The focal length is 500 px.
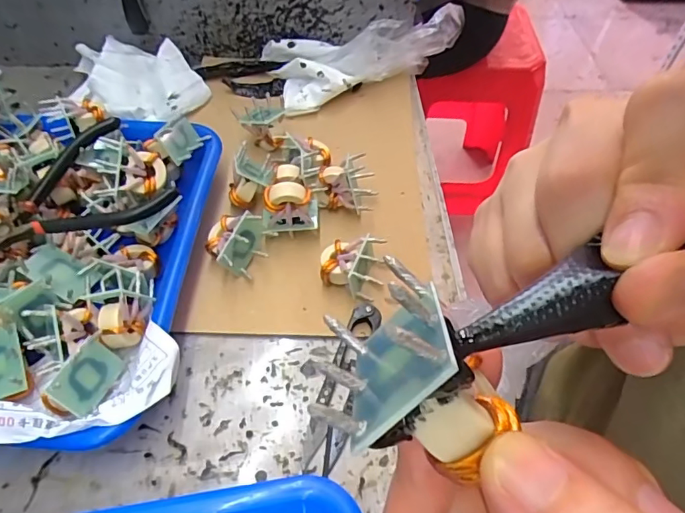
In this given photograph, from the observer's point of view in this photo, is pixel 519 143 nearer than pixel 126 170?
No

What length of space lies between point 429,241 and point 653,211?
0.869 ft

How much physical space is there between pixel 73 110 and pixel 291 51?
19.6 cm

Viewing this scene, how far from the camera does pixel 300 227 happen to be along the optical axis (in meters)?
0.351

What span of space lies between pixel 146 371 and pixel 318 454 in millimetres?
103

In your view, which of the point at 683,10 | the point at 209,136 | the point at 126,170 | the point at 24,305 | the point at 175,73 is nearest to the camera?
the point at 24,305

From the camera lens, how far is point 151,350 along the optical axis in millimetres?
270

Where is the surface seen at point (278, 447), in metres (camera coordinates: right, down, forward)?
(-0.035, 0.106, 0.276)

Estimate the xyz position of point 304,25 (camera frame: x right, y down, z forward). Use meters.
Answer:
(-0.036, -0.214, 0.463)

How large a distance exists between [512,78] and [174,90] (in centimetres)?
71.9

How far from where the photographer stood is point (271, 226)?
35.1 centimetres

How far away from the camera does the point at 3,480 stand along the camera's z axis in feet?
0.859

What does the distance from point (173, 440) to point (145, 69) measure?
320 millimetres

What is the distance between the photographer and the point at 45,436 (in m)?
0.240

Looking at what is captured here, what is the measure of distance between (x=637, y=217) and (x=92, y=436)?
254mm

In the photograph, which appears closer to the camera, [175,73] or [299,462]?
[299,462]

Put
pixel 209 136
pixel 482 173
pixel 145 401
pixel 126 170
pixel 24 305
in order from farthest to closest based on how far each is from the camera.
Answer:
pixel 482 173 > pixel 209 136 > pixel 126 170 > pixel 24 305 > pixel 145 401

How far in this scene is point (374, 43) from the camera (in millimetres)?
432

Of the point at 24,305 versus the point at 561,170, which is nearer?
the point at 561,170

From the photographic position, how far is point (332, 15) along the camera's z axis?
0.456 metres

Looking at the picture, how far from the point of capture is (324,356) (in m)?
0.313

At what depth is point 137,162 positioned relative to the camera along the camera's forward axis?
0.323 metres

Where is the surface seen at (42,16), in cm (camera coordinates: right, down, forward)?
(-27.0, -21.6, 44.8)
